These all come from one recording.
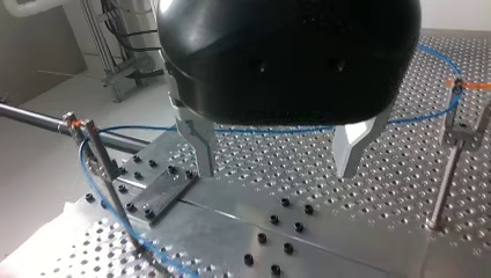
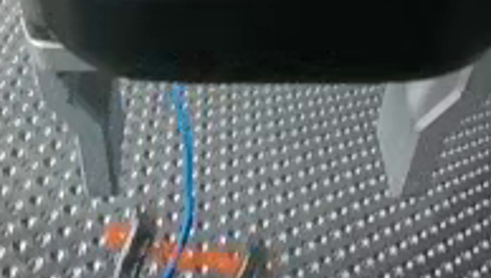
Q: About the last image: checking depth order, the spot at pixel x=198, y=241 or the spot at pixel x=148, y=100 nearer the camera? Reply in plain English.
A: Of the spot at pixel x=198, y=241 and the spot at pixel x=148, y=100, nearest the camera position is the spot at pixel x=198, y=241.
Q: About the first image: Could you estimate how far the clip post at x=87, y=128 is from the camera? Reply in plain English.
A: The clip post at x=87, y=128 appears at a camera distance of 28.3 cm.
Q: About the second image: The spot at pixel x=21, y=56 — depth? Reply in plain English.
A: The picture puts the spot at pixel x=21, y=56 at a depth of 55.2 cm.
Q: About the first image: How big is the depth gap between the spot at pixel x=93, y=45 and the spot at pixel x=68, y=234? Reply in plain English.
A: The spot at pixel x=93, y=45 is more remote from the camera than the spot at pixel x=68, y=234 by 225.1 cm.
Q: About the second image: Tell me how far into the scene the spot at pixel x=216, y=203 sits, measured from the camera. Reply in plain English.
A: The camera sees the spot at pixel x=216, y=203 at a depth of 48.7 cm.
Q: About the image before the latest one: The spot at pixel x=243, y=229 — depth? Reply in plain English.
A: The camera depth at the spot at pixel x=243, y=229 is 39.3 cm.
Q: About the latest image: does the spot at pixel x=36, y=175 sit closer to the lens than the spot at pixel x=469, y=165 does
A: Yes.
